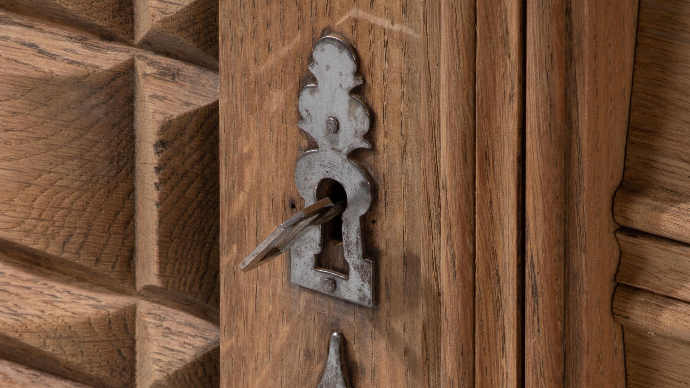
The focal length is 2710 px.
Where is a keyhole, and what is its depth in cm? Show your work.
Pixel: (331, 230)
Edges: (328, 177), (332, 271)
Span in pixels = sqrt((332 - 328)^2 + (271 - 177)^2) = 94 px
Actual span: about 3.6 cm
Distance = focal length * actual span / span in pixels = 2710 * 3.6 / 94 = 103.8 cm
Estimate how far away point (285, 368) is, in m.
1.064
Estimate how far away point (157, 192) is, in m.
1.101
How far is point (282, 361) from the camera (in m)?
1.064
